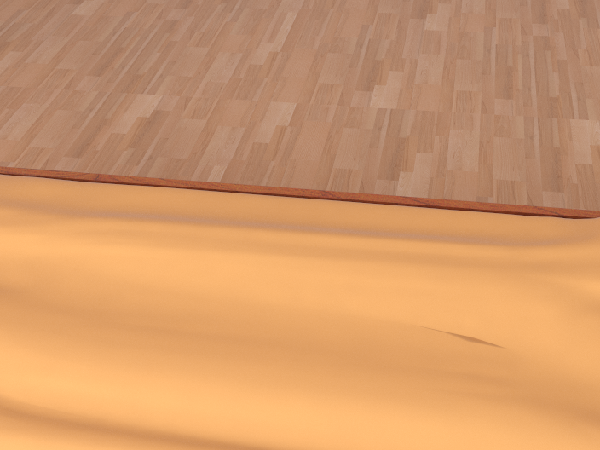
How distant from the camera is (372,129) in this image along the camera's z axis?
1861 mm

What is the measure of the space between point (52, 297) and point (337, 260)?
1.26 ft

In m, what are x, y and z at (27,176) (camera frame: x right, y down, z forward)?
(-0.45, -0.08, 1.29)

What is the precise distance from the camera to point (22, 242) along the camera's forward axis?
1.12 metres

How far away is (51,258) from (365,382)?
50cm

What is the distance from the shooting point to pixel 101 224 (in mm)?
1134

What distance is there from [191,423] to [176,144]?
1.11 meters

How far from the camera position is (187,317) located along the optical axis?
0.99 m

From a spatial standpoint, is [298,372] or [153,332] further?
[153,332]

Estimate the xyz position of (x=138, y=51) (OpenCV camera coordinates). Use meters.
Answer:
(-0.47, -0.51, 2.25)

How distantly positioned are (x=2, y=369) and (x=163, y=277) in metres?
0.23

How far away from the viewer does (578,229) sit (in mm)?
1079

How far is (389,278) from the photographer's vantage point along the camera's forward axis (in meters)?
1.01

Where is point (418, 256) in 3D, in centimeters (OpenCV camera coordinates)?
(16, 4, 104)

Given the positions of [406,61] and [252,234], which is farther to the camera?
[406,61]

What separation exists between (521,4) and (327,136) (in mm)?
920

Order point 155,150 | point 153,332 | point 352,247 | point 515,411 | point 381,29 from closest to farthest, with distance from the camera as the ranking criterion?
point 515,411
point 153,332
point 352,247
point 155,150
point 381,29

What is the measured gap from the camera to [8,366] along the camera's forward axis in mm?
938

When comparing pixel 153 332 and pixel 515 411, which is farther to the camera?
pixel 153 332

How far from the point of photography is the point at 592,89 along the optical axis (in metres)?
1.94

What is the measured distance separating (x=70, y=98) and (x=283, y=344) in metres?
1.37

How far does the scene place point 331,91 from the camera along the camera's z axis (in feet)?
6.59

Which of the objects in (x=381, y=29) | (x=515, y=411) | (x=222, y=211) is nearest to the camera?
(x=515, y=411)
